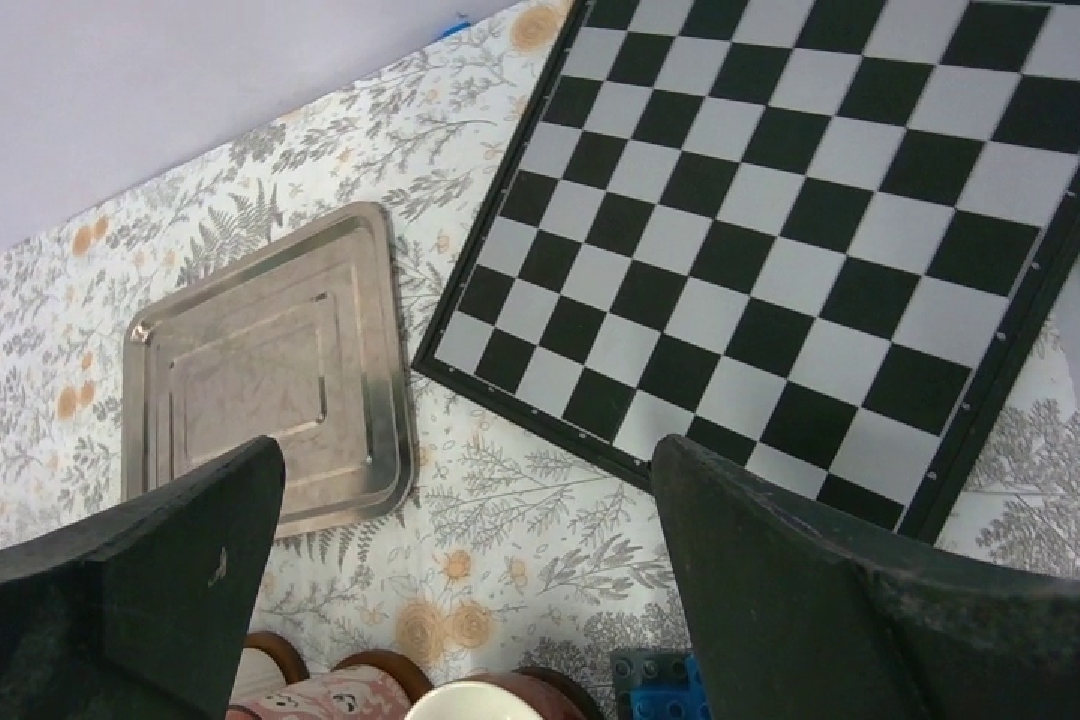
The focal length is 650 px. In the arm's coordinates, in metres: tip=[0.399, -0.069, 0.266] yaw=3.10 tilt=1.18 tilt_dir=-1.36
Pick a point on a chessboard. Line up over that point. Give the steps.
Chessboard: pixel (789, 213)
Spot straight below the gripper: (701, 491)
Gap right in the picture ≈ 0.059 m
Gap up in the picture ≈ 0.148 m
Picture right, in the arm's axes = (cos(yaw), sin(yaw)) = (cos(3.10), sin(3.10)) = (-0.999, 0.042)
Picture up, in the arm's axes = (-sin(yaw), cos(yaw)) = (-0.042, -0.999)
Move = gap right × picture right + gap up × picture up = 0.059 × (-0.999, 0.042) + 0.148 × (-0.042, -0.999) = (-0.065, -0.145) m
New position = tip + move = (0.399, -0.069) + (-0.065, -0.145) = (0.334, -0.214) m
Distance to move = √((-0.065)² + (-0.145)²) = 0.159 m
Already lined up (within 0.02 m)? 0.159 ≥ 0.02, so no
